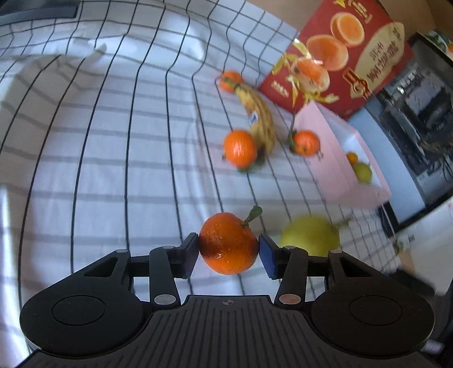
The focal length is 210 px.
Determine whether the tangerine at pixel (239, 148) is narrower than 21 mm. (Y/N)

N

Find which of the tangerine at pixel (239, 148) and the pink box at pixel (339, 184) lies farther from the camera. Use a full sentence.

For the tangerine at pixel (239, 148) versus the pink box at pixel (339, 184), the deeper object is the pink box.

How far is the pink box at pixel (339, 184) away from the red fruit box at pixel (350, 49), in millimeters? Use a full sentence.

Measured in 3D, the distance from the pink box at pixel (339, 184) to the red fruit box at pixel (350, 49) is 275 mm.

